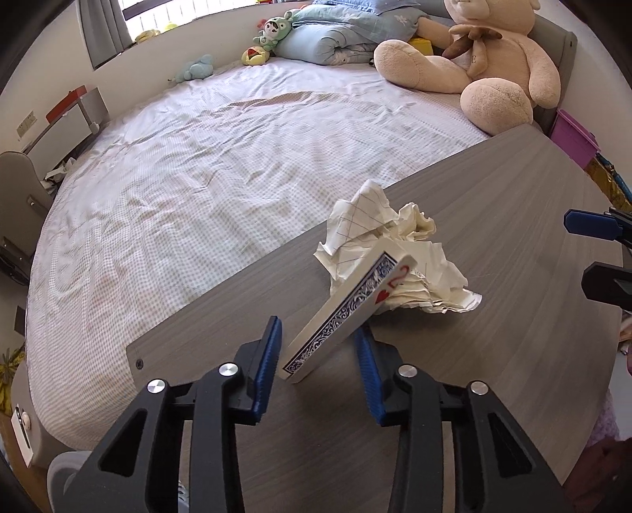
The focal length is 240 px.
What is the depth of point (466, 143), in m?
0.42
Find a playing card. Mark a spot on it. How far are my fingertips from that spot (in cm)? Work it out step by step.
Where the fingertips would meet: pixel (316, 332), depth ~ 13.1 cm
Playing card: pixel (387, 264), depth ~ 9.6 cm
Ahead = object depth - fingertip depth = 9.6 - 13.1 = -3.5 cm
Right of the fingertips ~ 2.9 cm
Down from the fingertips ~ -3.7 cm
Straight-line distance = sqrt(ahead**2 + right**2 + down**2) = sqrt((-3.5)**2 + 2.9**2 + (-3.7)**2) = 5.9 cm
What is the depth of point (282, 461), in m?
0.10
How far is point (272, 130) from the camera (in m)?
0.43
